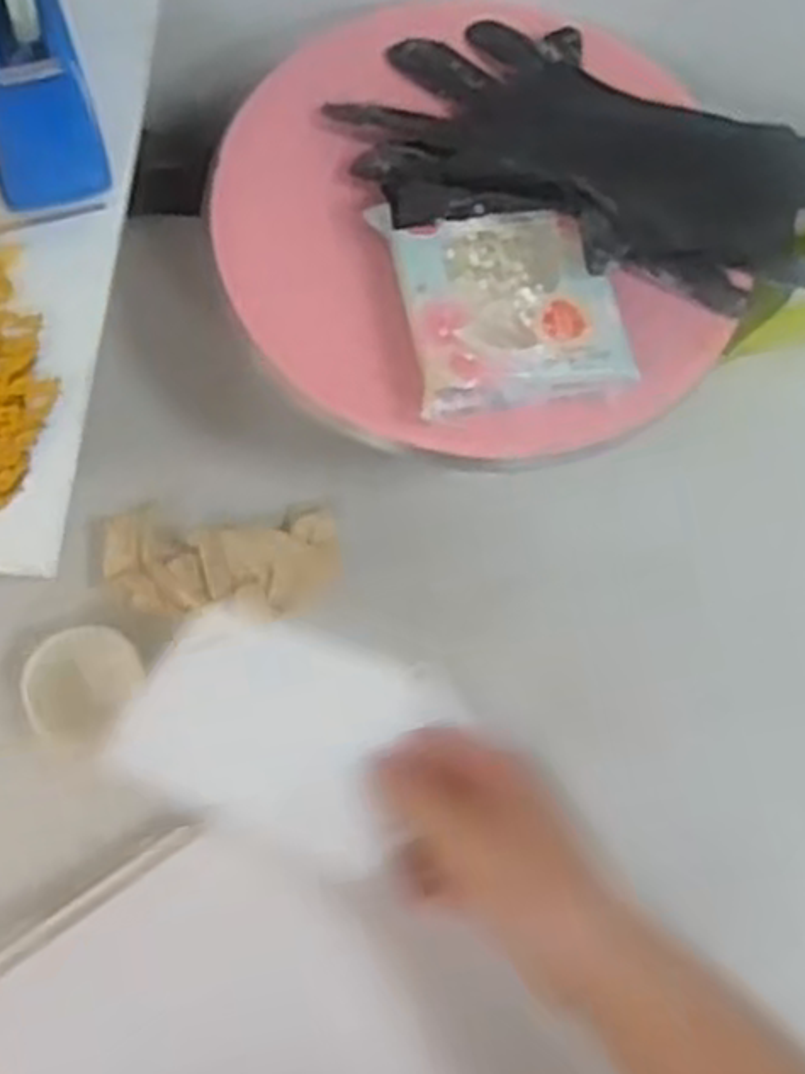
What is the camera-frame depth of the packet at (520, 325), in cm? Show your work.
Edge pixels: (366, 211), (639, 378)
Physical size across the line of sight ≈ 16.6 cm
Apparent size = √((639 - 366)² + (378 - 211)²) = 320 px
Focal length ≈ 1260 px
Depth = focal length × physical size / apparent size = 1260 × 16.6 / 320 = 65.4 cm
